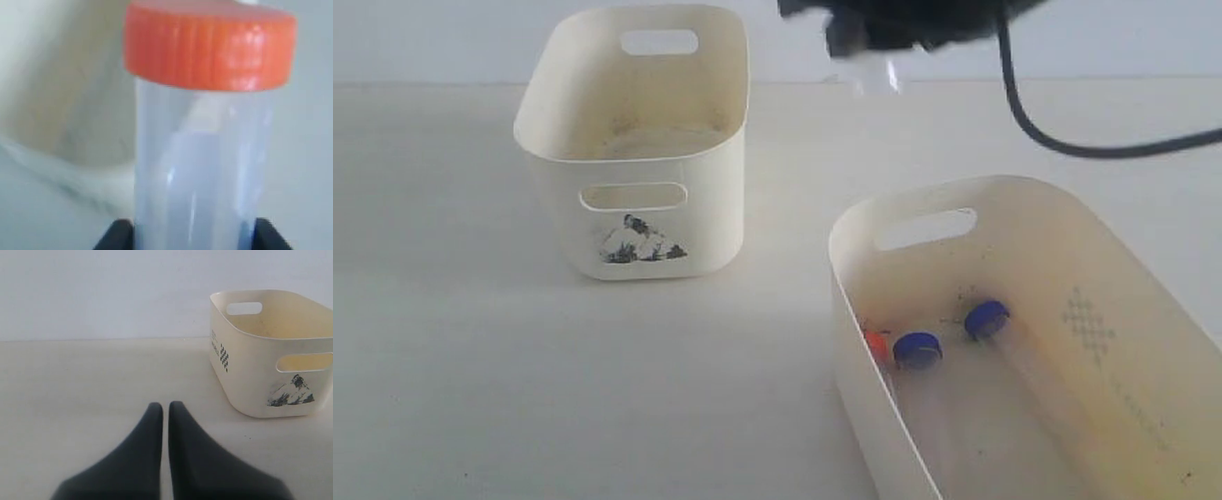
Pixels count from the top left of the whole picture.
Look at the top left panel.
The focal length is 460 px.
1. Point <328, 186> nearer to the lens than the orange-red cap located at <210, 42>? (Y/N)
N
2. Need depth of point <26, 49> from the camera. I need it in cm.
about 40.2 cm
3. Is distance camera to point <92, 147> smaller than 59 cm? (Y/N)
Y
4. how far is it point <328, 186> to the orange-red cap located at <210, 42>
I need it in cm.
about 33.5 cm
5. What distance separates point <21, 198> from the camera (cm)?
about 42.1 cm
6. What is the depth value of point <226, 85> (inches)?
about 3.0 in
